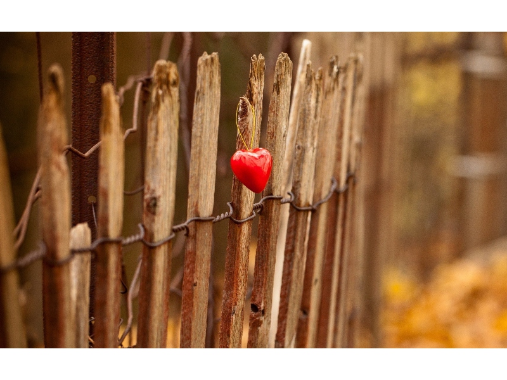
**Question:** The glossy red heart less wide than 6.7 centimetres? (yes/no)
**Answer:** yes

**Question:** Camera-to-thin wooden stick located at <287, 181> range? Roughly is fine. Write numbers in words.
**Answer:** one hundred one centimetres

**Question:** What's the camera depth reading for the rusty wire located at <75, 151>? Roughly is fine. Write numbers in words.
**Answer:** eighty-seven centimetres

